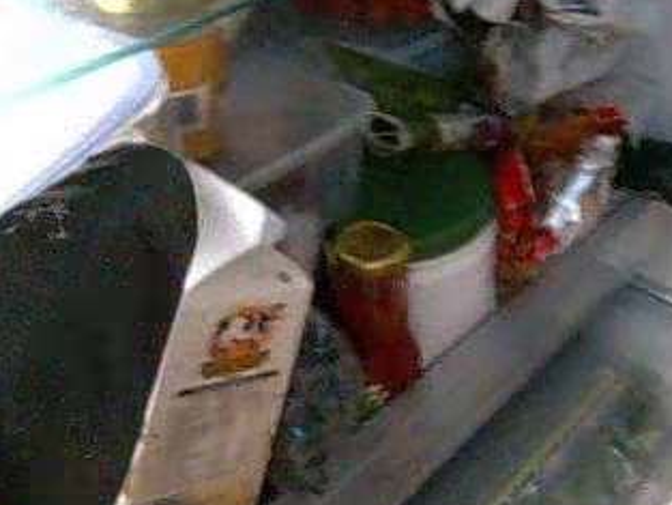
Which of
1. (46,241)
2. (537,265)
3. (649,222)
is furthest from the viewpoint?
(649,222)

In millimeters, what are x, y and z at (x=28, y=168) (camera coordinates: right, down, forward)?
(-106, -30, 316)

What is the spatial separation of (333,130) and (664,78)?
0.251 meters

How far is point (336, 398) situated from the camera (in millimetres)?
445

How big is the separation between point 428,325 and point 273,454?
0.122 m

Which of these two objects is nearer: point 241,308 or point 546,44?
point 241,308

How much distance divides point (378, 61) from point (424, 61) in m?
0.040

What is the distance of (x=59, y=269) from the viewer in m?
0.073

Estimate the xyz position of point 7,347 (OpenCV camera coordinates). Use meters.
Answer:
(-0.023, 0.006, 0.066)

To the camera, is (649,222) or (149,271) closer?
(149,271)

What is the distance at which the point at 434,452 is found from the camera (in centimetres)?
55.8

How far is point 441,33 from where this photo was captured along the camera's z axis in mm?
548

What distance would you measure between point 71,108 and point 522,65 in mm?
292

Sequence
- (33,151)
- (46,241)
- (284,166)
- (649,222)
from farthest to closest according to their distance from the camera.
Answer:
(649,222) > (284,166) > (33,151) > (46,241)

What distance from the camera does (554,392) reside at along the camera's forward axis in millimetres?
620

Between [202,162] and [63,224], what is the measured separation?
0.368m

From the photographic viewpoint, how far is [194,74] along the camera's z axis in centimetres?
42.4

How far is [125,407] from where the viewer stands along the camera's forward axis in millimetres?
85

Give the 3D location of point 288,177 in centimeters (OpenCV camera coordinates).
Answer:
(-2.3, -3.8, 44.4)

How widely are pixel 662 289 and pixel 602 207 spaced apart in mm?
142

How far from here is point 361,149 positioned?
47.3 centimetres

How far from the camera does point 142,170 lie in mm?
93

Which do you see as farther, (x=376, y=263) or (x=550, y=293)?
(x=550, y=293)
